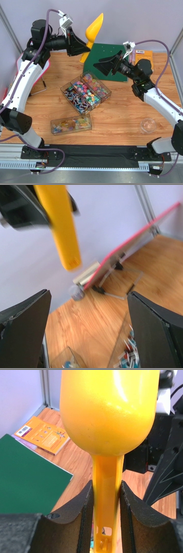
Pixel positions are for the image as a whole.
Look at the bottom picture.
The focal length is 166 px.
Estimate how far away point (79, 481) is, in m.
0.632
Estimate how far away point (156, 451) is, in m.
0.257
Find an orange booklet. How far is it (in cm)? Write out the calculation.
Pixel: (43, 434)
Edge pixels: (24, 424), (64, 444)
Size in pixels = √((64 − 24)² + (444 − 424)²) = 45 px
Real size ≈ 19.9 cm
Distance from the camera = focal length × real size ÷ size in pixels = 166 × 19.9 ÷ 45 = 73.4 cm
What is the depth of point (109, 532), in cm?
13.6
